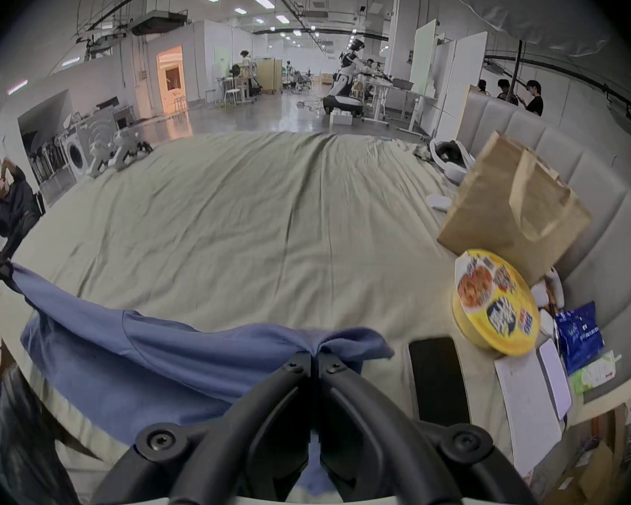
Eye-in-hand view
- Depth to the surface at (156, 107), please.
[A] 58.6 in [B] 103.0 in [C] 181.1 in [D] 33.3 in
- C
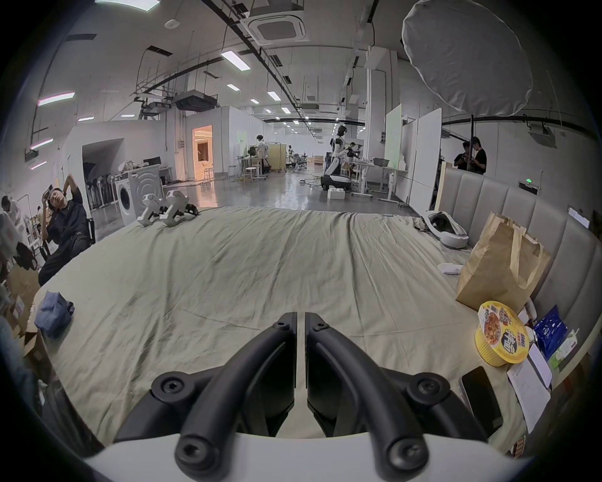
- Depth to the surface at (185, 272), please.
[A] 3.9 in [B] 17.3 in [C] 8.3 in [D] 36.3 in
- B
